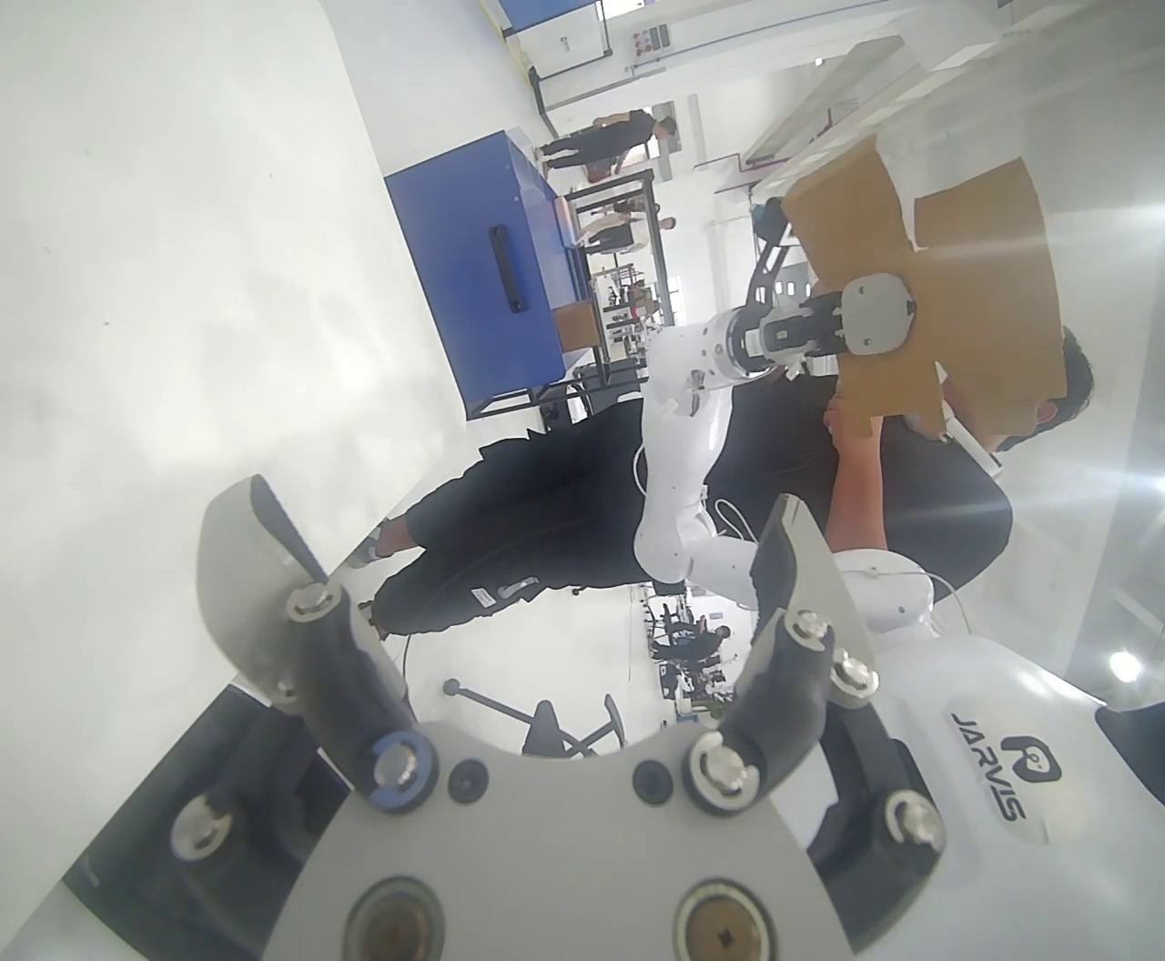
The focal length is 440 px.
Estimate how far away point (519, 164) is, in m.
0.730
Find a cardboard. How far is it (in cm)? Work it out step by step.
Location: (576, 321)
Opposite edges: (571, 303), (582, 348)
Span in pixels = √((582 - 571)² + (348 - 303)²) = 46 px
Physical span ≈ 9.5 cm
Depth = focal length · physical span / span in pixels = 440 · 9.5 / 46 = 90.9 cm
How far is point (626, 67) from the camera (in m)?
4.722
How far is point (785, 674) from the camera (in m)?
0.072
